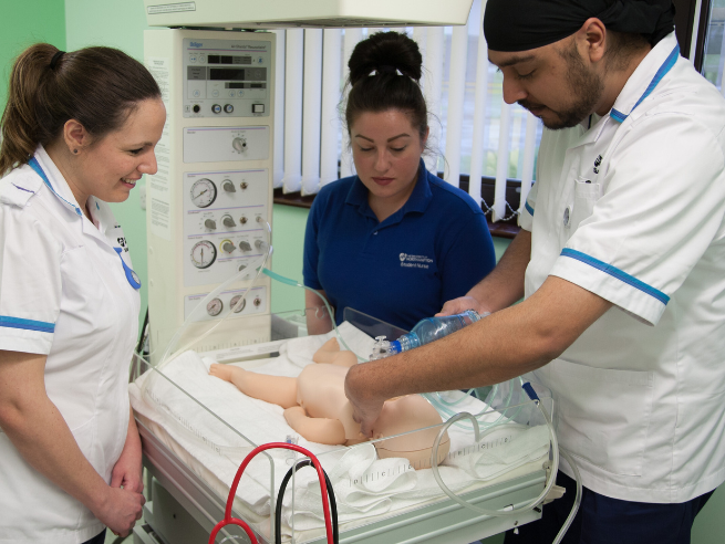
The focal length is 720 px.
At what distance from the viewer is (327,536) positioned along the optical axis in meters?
1.00

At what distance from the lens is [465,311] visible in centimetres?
162

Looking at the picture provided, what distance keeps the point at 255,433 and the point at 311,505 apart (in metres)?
0.30

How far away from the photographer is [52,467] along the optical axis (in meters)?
1.18

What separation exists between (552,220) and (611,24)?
0.39 m

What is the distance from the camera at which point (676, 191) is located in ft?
3.56

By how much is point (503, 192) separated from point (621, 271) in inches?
50.3

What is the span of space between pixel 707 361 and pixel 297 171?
1.96 metres

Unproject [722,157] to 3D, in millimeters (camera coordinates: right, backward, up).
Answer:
(551, -1127, 176)

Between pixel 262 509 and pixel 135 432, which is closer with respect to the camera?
pixel 262 509

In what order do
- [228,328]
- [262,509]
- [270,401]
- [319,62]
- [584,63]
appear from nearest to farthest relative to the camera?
1. [262,509]
2. [584,63]
3. [270,401]
4. [228,328]
5. [319,62]

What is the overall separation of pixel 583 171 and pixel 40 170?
3.14 ft

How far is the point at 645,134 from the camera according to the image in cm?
116

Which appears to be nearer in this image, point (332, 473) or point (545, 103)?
point (332, 473)

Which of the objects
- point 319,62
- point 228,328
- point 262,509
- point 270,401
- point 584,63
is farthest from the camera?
point 319,62

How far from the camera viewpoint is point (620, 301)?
3.51 feet

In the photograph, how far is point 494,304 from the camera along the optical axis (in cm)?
168

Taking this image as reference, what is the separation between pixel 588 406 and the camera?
133 centimetres

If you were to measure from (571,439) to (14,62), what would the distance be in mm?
1212

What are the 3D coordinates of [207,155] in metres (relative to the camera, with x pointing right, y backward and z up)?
(-0.36, -1.67, 0.27)

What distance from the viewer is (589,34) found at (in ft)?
3.97

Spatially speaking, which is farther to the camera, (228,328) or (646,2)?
(228,328)

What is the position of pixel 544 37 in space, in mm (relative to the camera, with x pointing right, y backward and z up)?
(296, -1193, 384)
